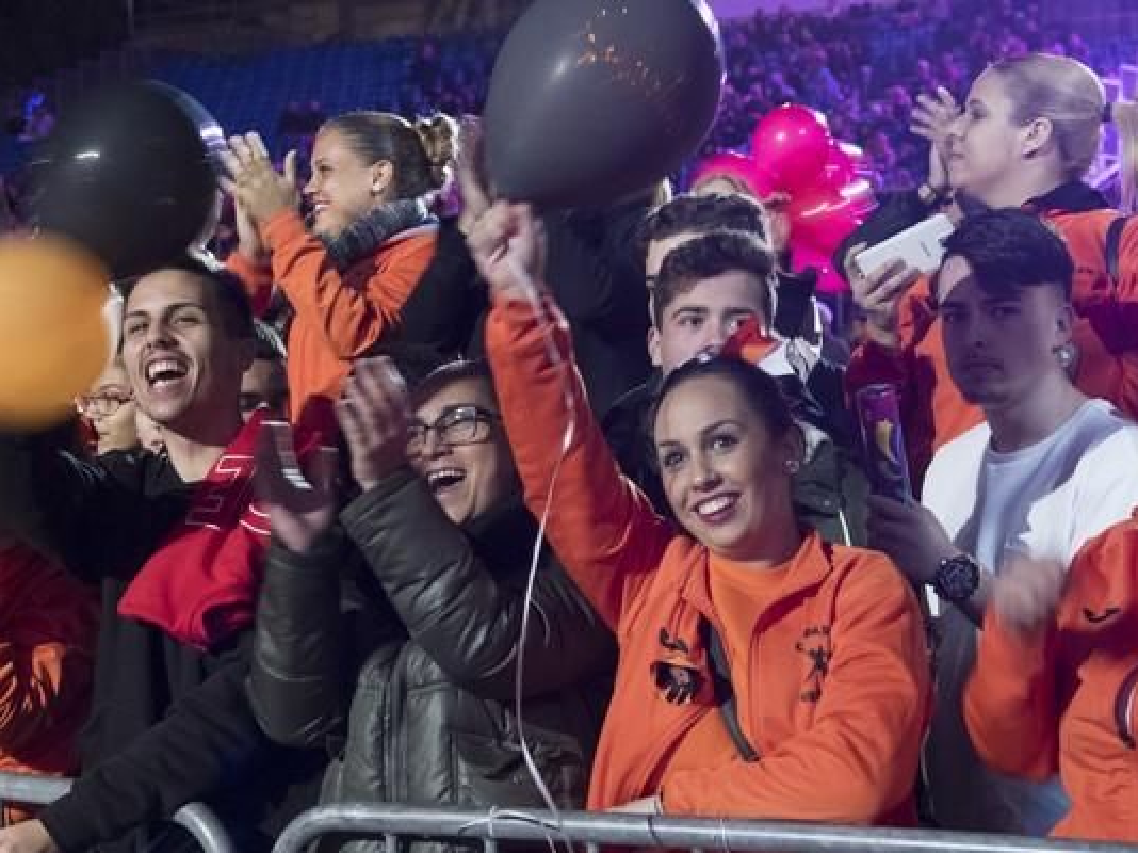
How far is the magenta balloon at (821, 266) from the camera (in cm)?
481.2
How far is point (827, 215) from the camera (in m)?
4.816
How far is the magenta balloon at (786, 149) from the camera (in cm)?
485.9
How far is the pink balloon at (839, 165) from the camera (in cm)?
493.4
